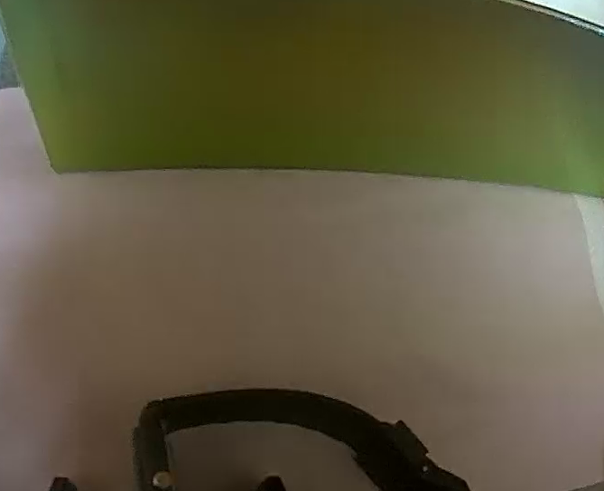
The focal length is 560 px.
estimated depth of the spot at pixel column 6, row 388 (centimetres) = 12
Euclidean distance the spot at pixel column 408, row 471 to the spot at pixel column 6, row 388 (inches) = 4
